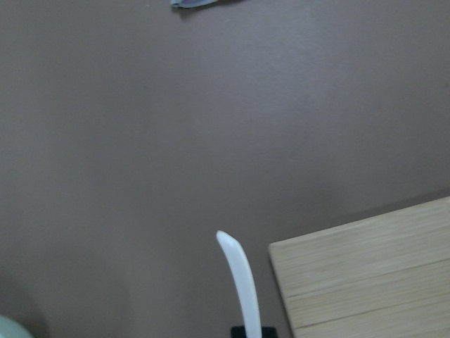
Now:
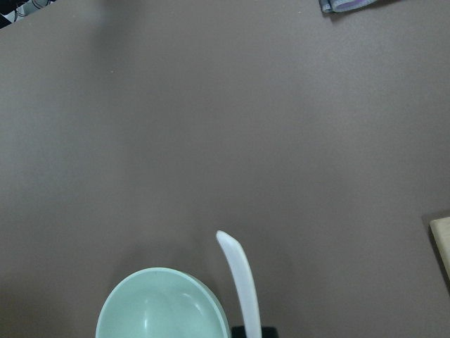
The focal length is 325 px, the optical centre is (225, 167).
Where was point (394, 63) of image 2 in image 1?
[238, 68]
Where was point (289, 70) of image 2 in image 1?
[132, 70]
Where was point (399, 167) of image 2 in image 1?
[235, 183]
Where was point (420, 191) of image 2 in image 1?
[254, 210]
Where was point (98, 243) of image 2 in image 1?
out of view
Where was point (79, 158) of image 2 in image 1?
out of view
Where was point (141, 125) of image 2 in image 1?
out of view
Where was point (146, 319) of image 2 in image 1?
out of view
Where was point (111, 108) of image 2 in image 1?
out of view
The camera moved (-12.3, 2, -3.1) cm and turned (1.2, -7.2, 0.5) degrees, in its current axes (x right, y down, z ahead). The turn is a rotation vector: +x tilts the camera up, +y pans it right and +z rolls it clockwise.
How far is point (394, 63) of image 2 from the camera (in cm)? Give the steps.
Same point in image 1: (238, 68)
Lens distortion: small
Corrected for the turn = (238, 68) rotated by (-1.2, 7.2, -0.5) degrees = (278, 74)
Shift in x = 278 − 394 = -116 px
Pixels from centre = 278 − 225 = 53 px
Depth = (focal length × move right − pixels from centre × move ahead) / shift = (325 × (-12.3) − 53 × (-3.1)) / (-116) = (-3997.5 − (-164.3)) / (-116) = -3833.2 / (-116) = 33.0 cm
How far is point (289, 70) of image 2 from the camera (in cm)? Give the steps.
Same point in image 1: (132, 70)
Lens distortion: small
Corrected for the turn = (132, 70) rotated by (-1.2, 7.2, -0.5) degrees = (175, 81)
Shift in x = 175 − 289 = -114 px
Pixels from centre = 175 − 225 = -50 px
Depth = (focal length × move right − pixels from centre × move ahead) / shift = (325 × (-12.3) − (-50) × (-3.1)) / (-114) = (-3997.5 − 155) / (-114) = -4152.5 / (-114) = 36.4 cm
